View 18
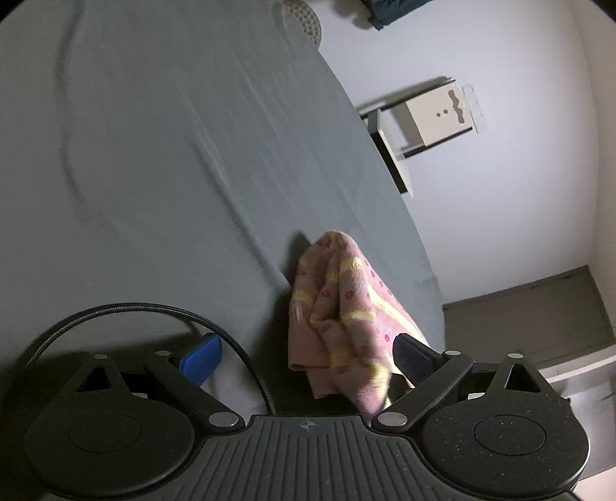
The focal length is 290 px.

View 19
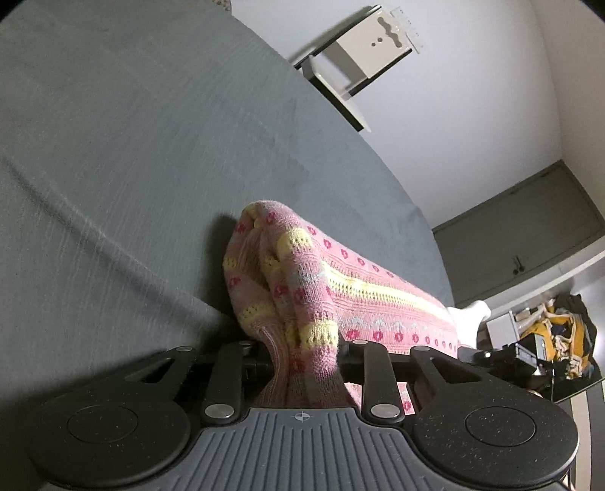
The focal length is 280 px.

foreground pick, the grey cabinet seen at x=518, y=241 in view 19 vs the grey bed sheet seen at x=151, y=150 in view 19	grey bed sheet
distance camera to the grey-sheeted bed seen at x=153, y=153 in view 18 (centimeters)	11.4
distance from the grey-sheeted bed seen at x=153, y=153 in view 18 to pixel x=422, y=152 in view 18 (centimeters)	186.2
